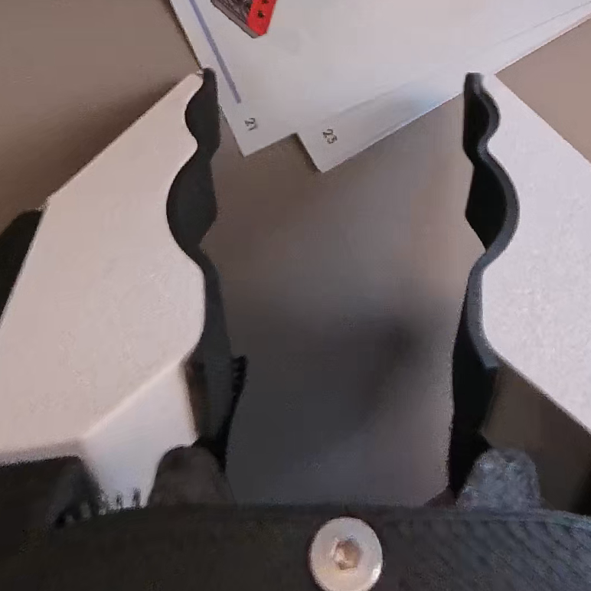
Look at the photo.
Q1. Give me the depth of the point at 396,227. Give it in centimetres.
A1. 15.1 centimetres

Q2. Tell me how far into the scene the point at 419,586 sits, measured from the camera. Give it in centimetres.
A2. 5.6 centimetres

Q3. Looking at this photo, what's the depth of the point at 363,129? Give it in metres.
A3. 0.149 metres

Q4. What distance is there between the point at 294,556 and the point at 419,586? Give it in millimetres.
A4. 10 millimetres

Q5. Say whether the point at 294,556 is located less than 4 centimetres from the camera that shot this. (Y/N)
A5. N

